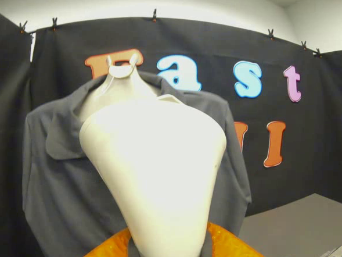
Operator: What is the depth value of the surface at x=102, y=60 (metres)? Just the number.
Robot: 0.831
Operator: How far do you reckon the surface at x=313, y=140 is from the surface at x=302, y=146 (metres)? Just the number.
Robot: 0.177
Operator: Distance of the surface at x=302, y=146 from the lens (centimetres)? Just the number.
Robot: 120.6
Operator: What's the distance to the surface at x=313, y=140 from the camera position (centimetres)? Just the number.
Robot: 124.5
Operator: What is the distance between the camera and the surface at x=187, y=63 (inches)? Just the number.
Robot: 37.4
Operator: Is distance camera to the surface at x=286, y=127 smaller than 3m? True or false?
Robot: True.
